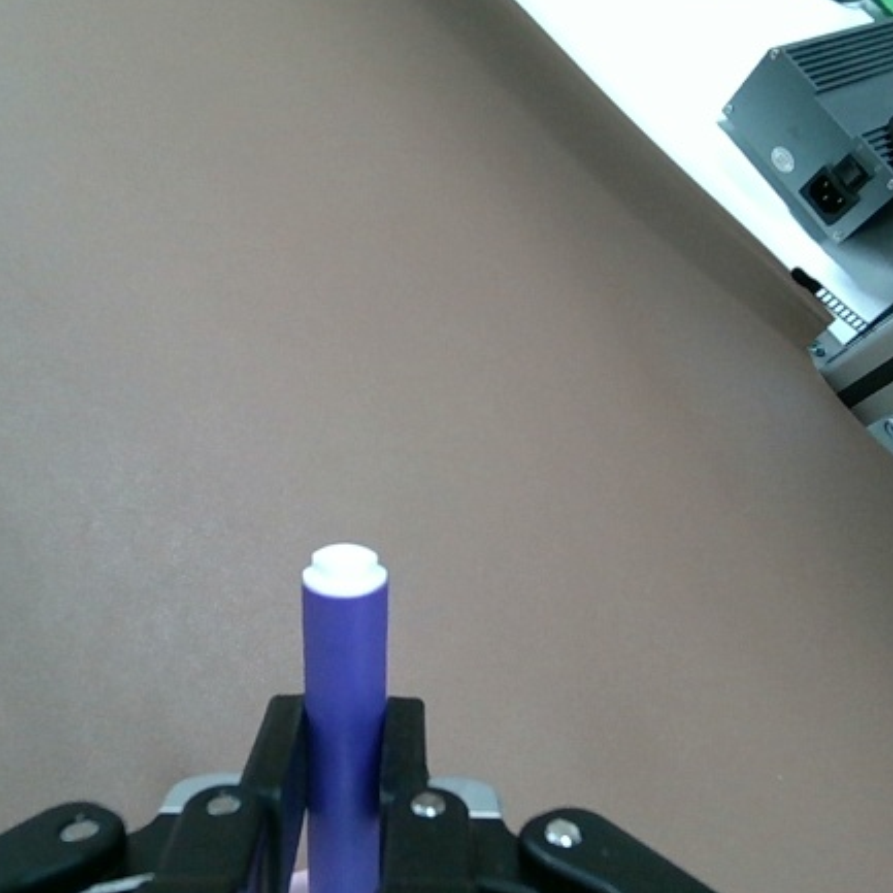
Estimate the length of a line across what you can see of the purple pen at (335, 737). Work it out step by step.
True span ≈ 1.3 cm
Endpoints: (310, 737), (380, 737)
Span in pixels = 380 - 310 = 70 px
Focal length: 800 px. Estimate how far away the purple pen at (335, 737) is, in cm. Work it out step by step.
Distance from the camera = focal length · true span / span in pixels = 800 · 1.3 / 70 = 14.9 cm
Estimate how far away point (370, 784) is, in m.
0.149
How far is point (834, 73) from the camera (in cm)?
48.0
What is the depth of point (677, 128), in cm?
50.2
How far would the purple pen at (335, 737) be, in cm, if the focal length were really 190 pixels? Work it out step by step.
Distance from the camera = focal length · true span / span in pixels = 190 · 1.3 / 70 = 3.5 cm
